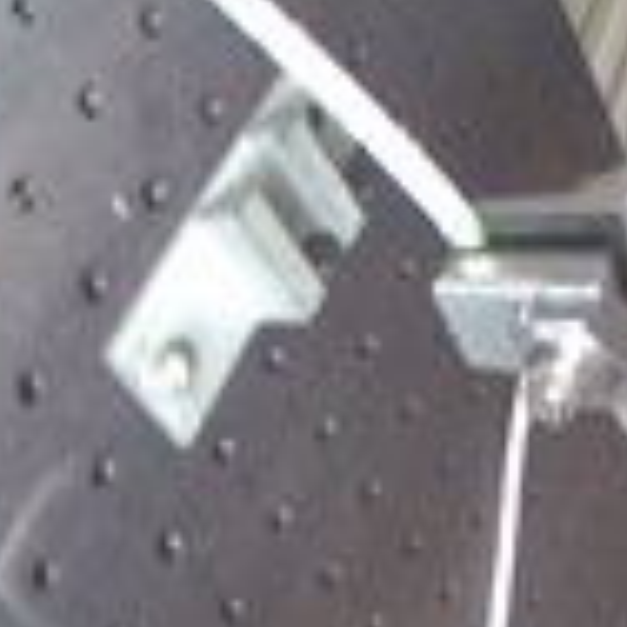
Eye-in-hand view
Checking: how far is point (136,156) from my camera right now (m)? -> It's 0.175 m away.
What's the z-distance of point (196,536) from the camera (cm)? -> I'd say 18.6 cm.
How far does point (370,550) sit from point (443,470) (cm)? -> I get 3.8 cm.
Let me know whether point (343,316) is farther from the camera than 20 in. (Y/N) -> N
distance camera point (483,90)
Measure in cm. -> Roughly 25.4 cm from the viewpoint.
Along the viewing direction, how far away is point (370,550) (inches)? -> Estimated at 8.7 in.
